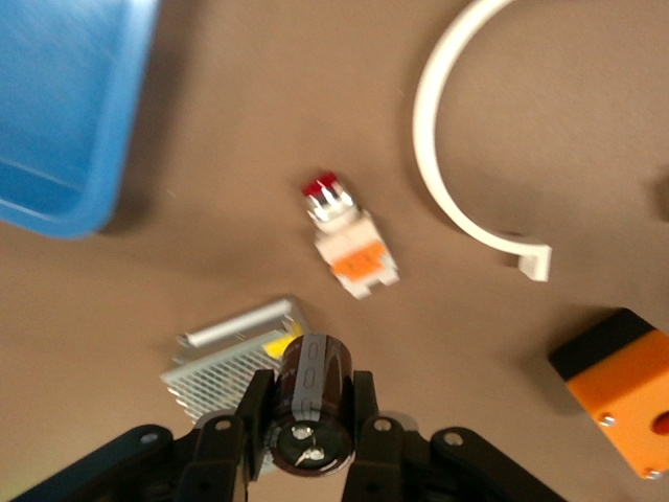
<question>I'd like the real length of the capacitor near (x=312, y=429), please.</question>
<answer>5.0 cm</answer>
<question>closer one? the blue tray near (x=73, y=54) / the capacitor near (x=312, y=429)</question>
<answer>The capacitor</answer>
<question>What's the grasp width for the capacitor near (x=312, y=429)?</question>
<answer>2.6 cm</answer>
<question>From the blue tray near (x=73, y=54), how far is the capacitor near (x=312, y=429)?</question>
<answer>25.2 cm</answer>
